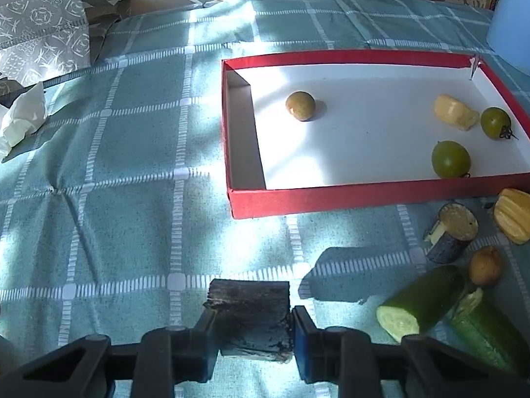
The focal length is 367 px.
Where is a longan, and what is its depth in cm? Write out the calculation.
Location: (301, 105)
Edges: (290, 94), (313, 117)
Size in pixels = √((313 - 290)² + (117 - 94)²) = 33 px
Real size ≈ 3.0 cm
Depth = focal length × real size / size in pixels = 367 × 3.0 / 33 = 33.4 cm
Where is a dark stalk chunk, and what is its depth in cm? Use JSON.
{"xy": [250, 327], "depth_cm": 14.1}
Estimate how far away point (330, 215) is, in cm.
28.1
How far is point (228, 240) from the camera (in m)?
0.272
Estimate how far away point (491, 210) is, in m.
0.275
